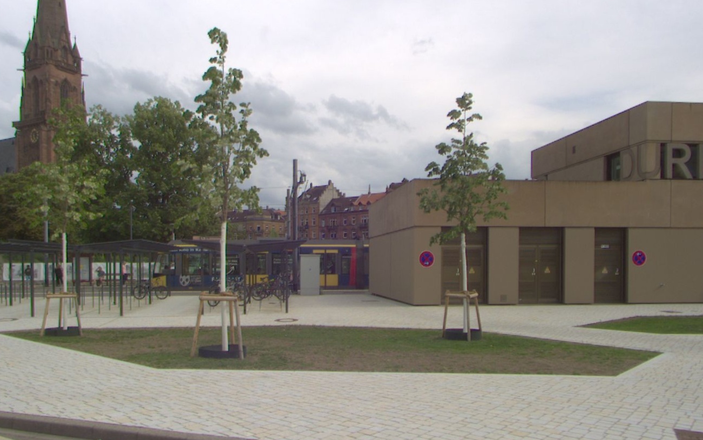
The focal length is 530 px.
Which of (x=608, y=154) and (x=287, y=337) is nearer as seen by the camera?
(x=287, y=337)

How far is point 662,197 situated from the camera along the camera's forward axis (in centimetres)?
2149

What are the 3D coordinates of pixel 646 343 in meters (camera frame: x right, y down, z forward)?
(6.30, 2.56, 11.69)

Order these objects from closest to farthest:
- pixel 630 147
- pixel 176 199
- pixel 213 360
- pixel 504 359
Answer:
pixel 213 360 < pixel 504 359 < pixel 630 147 < pixel 176 199

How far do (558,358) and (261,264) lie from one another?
2357 centimetres

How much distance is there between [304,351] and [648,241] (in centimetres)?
1619

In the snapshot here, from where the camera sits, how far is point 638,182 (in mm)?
21517

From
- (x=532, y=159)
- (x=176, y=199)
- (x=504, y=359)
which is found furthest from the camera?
(x=176, y=199)

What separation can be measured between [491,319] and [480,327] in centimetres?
152

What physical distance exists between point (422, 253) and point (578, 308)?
226 inches

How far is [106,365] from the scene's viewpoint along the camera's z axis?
26.2 feet

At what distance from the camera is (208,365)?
825 cm

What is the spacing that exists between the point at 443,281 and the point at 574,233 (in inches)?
207

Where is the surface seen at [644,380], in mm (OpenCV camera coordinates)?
(4184, 2217, 7761)

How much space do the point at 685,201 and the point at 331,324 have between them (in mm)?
15089

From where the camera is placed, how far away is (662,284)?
21.2 metres

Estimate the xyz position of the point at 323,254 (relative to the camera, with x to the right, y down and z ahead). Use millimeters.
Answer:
(-1795, 2034, 32236)

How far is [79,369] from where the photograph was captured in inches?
297

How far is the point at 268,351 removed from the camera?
1087 cm

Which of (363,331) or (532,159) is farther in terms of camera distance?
(532,159)

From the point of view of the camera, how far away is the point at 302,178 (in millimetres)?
28933

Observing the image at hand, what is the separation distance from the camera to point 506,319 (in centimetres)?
1635
